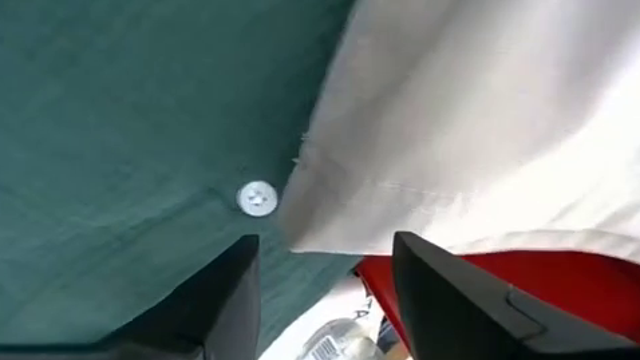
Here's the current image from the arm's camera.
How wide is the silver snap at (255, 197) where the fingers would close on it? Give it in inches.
0.5 inches

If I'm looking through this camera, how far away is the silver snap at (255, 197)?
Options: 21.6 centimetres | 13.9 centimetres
13.9 centimetres

